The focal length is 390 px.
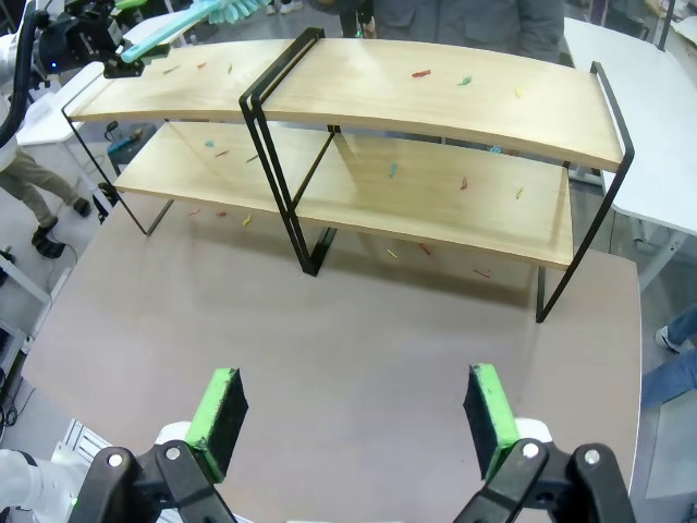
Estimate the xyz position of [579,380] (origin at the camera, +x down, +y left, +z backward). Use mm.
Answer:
(175, -361, -526)

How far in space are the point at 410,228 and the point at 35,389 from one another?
6.481ft

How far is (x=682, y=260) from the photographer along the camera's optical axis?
1.430 m

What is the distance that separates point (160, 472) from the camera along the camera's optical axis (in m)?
0.084

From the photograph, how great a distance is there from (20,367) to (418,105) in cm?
224.9

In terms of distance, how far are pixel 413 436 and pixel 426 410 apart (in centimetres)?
4.4

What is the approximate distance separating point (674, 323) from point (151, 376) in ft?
5.778

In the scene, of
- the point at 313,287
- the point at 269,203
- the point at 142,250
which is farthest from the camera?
the point at 142,250

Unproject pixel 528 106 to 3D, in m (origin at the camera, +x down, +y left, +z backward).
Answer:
(-0.174, -0.192, -0.367)

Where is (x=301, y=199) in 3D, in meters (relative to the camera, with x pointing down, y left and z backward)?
(-0.102, 0.071, -0.576)

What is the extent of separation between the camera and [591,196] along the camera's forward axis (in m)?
1.598

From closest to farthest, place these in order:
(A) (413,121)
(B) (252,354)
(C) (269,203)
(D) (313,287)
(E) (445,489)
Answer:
1. (A) (413,121)
2. (E) (445,489)
3. (C) (269,203)
4. (B) (252,354)
5. (D) (313,287)

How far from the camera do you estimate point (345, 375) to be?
59.0 centimetres

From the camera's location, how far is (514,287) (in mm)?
630

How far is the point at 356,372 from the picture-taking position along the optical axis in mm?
590

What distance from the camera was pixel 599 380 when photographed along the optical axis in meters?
0.518

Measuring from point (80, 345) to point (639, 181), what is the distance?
1260mm

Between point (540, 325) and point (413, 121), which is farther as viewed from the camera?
point (540, 325)

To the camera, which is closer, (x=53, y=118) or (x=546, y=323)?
(x=546, y=323)

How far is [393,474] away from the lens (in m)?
0.499

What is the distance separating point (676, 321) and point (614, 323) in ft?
3.483

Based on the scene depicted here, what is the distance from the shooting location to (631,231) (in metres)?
1.537

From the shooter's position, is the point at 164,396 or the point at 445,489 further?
the point at 164,396
